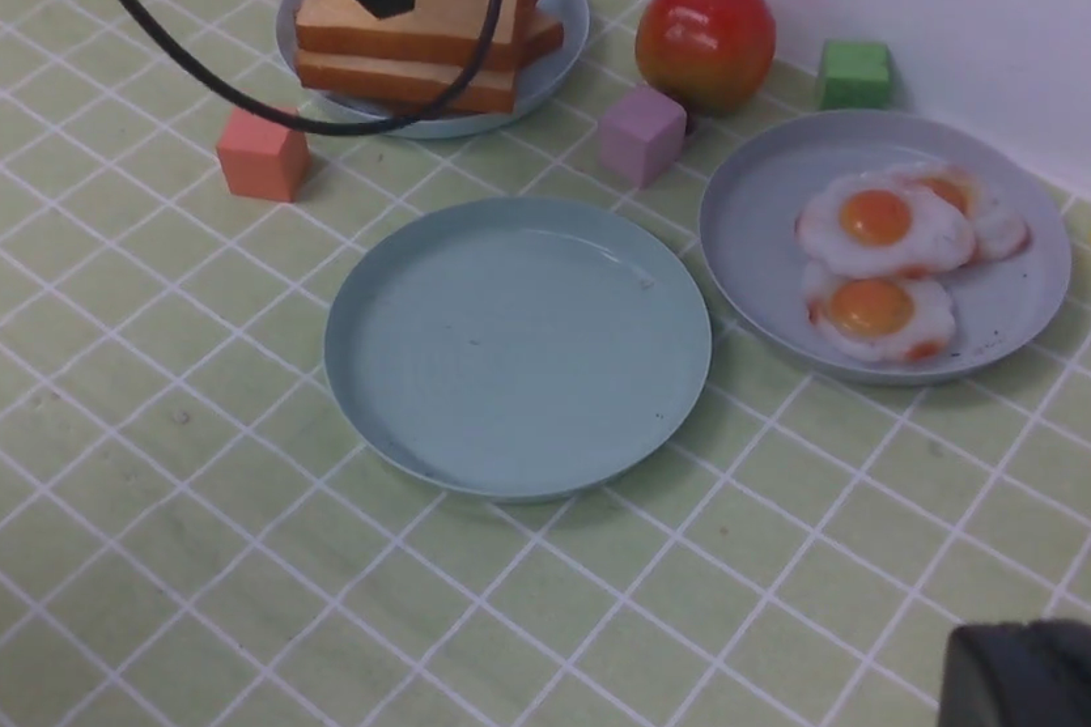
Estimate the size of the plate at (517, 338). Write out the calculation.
Physical span ≈ 18.6 cm
Edge pixels: (323, 349), (710, 349)
Span in pixels = 710 - 323 = 387 px
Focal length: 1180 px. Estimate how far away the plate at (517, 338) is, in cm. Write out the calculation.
Depth = focal length * physical span / span in pixels = 1180 * 18.6 / 387 = 56.7 cm
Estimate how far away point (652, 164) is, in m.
0.644
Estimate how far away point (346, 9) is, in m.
0.637
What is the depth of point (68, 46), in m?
0.728
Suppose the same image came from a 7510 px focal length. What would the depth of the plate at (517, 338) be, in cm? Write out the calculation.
Depth = focal length * physical span / span in pixels = 7510 * 18.6 / 387 = 360.9 cm
